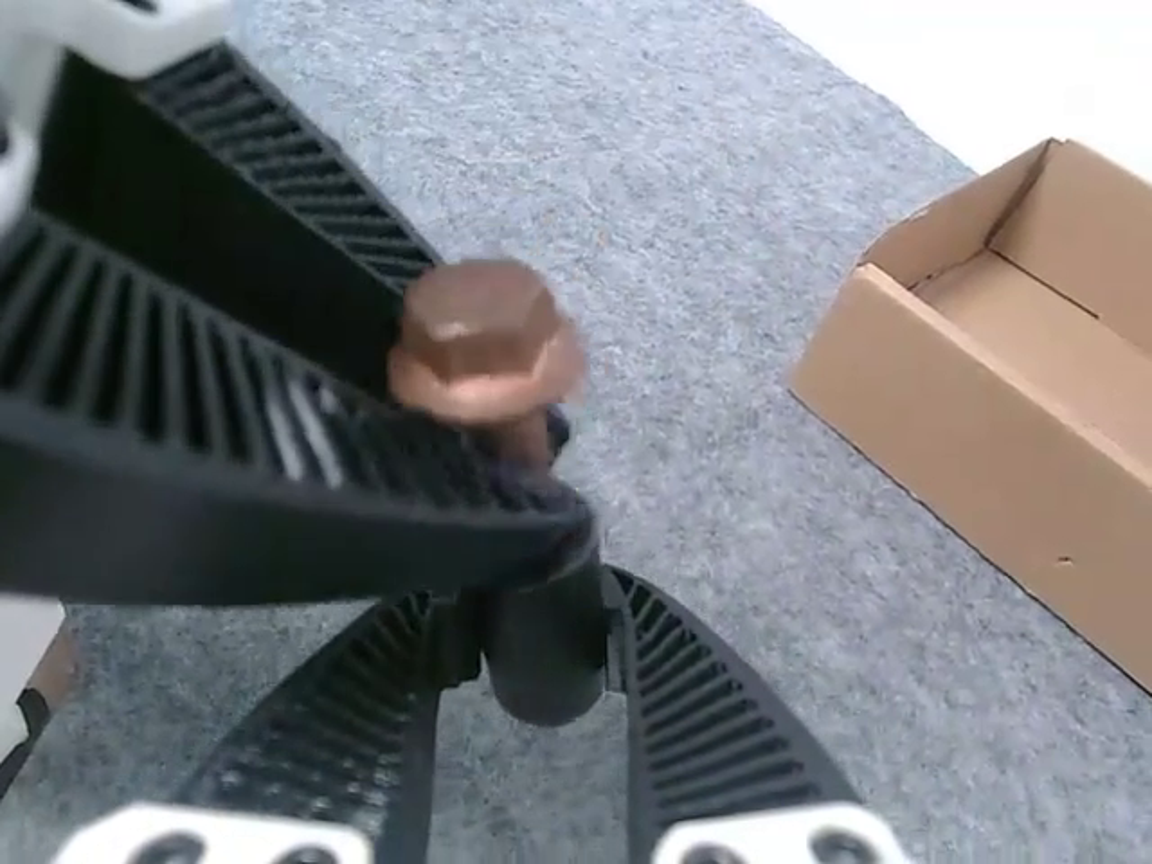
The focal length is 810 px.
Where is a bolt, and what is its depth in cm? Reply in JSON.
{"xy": [488, 348], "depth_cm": 8.3}
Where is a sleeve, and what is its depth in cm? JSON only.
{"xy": [540, 672], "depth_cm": 12.2}
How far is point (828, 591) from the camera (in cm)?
28.2
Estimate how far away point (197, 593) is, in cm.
6.9
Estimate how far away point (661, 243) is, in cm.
38.3
